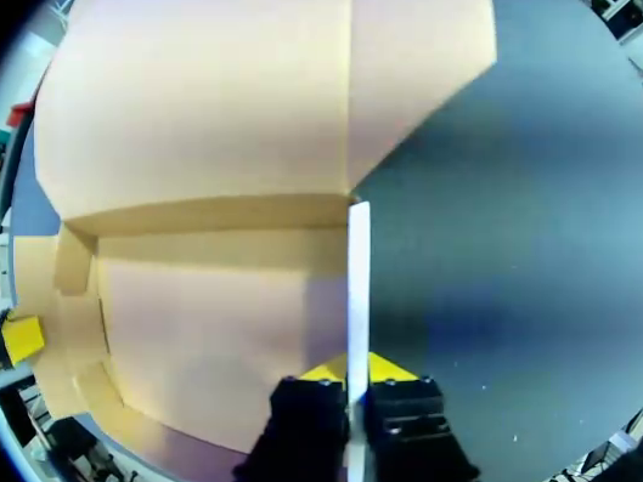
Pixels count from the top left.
Camera-to-spot at pixel 215,266 range?
Answer:
11.7 cm
what depth is the spot at pixel 443,142 at
Answer:
11.3 cm
what is distance of the spot at pixel 466,250 to the camera
Answer:
10.9 cm
